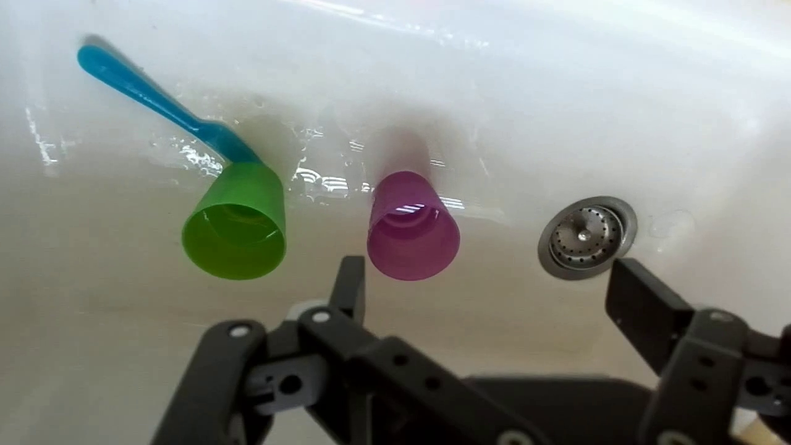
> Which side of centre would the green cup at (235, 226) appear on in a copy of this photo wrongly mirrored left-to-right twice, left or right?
Left
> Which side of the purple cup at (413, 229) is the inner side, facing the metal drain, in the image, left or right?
Right
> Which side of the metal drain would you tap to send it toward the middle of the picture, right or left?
Right
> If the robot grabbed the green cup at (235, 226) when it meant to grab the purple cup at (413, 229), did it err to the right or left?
Left
